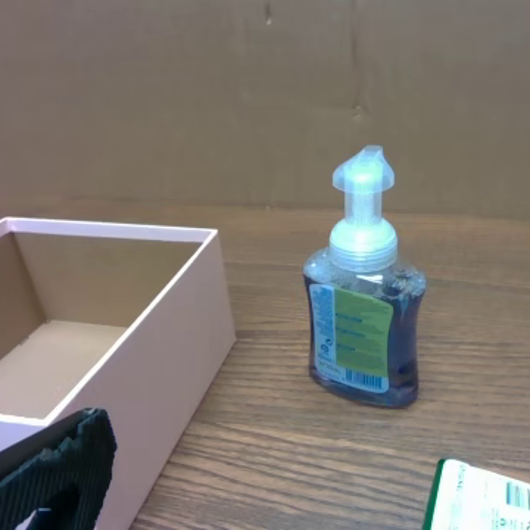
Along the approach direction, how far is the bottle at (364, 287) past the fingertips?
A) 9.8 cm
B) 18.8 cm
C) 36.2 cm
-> B
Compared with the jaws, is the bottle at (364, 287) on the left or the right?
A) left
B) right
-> B
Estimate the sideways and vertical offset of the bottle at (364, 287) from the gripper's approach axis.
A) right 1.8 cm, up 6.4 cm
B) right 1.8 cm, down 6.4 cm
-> B
